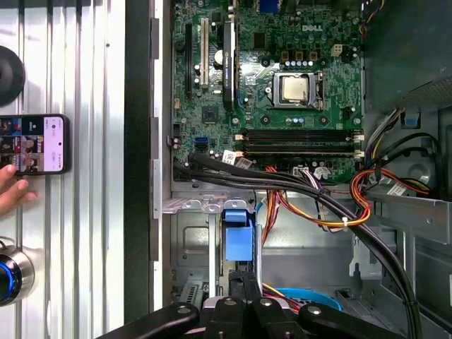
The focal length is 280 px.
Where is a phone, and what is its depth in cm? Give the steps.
Pixel: (33, 140)
Endpoints: (34, 115), (34, 174)
Span in pixels = 174 - 115 = 59 px
True span: about 7.9 cm
Distance = focal length * true span / span in pixels = 280 * 7.9 / 59 = 37.5 cm
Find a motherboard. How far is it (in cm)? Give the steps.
Pixel: (267, 73)
Endpoints: (174, 88), (360, 91)
Span in pixels = sqrt((360 - 174)^2 + (91 - 88)^2) = 186 px
True span: about 24.3 cm
Distance = focal length * true span / span in pixels = 280 * 24.3 / 186 = 36.6 cm
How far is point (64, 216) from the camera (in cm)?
37.8
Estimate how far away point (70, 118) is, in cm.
37.8
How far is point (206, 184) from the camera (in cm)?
36.9
